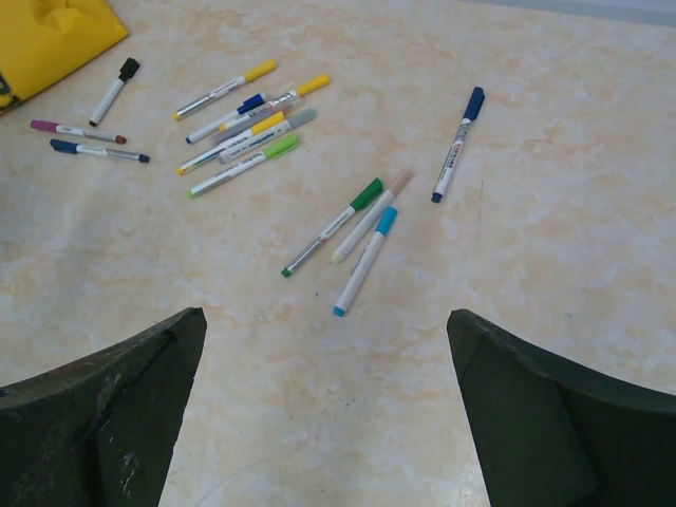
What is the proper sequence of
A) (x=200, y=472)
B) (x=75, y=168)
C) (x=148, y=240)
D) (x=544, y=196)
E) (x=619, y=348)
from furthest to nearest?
(x=75, y=168) > (x=148, y=240) > (x=544, y=196) > (x=200, y=472) > (x=619, y=348)

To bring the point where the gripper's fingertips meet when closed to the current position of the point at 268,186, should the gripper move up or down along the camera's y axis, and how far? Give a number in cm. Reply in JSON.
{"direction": "up", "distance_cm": 9.9}

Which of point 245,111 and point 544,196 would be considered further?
point 245,111

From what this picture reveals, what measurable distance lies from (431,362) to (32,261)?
47.0cm

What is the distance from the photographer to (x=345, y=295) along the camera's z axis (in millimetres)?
404

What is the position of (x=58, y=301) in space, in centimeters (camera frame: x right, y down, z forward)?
(-31.6, 5.0, 46.4)

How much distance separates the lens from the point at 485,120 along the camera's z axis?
1.469ft

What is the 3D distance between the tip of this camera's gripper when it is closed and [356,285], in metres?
0.26

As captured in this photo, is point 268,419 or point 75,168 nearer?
point 268,419

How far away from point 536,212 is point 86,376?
41.6cm

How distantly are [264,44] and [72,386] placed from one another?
0.54 m

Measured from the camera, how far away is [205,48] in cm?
54.1

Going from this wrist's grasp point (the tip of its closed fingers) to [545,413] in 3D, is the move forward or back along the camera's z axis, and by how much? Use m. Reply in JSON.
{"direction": "back", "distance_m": 0.066}

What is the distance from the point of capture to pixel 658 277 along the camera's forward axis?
0.38m

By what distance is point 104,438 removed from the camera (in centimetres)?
8.2

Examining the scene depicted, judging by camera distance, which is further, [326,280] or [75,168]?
[75,168]

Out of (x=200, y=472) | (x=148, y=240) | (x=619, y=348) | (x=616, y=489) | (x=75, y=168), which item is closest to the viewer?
(x=616, y=489)

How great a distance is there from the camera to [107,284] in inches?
18.12

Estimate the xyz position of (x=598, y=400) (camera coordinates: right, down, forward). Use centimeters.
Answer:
(4.3, 2.4, 6.8)

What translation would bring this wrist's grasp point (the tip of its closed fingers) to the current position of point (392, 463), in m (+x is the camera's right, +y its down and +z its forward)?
(0.052, 0.162, 0.215)

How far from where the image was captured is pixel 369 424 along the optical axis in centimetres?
37.6

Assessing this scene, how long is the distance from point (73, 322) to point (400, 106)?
0.44 m

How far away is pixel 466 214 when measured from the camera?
1.378ft

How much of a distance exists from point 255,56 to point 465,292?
15.31 inches

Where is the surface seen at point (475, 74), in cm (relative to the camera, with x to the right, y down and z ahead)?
(15.7, -20.7, 46.7)

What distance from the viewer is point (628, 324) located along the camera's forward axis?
0.37 m

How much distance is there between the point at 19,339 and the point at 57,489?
1.635ft
